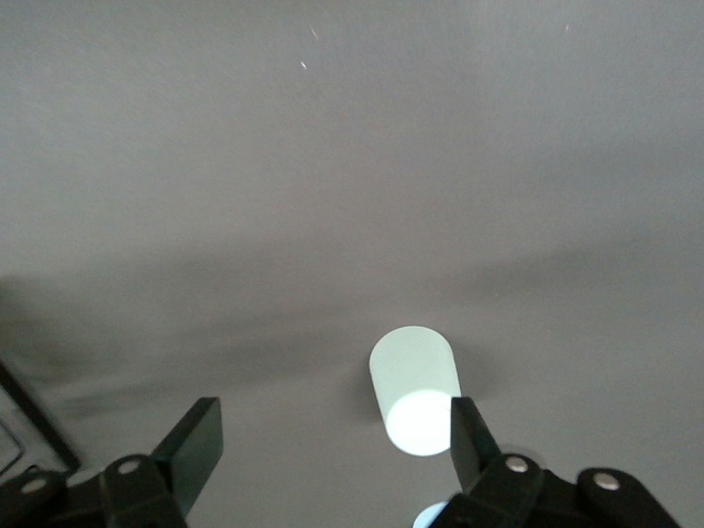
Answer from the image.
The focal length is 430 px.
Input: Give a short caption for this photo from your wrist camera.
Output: Gripper beneath a plain grey surface
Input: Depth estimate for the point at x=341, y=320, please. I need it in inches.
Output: 14.2 inches
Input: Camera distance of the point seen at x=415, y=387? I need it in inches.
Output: 11.5 inches
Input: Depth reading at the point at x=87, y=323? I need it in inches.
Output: 13.9 inches
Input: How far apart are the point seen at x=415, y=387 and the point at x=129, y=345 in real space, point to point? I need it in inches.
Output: 9.6 inches
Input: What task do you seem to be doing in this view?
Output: No clear task is visible, as the open gripper isn't holding anything in view.
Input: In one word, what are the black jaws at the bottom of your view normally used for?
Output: Gripping
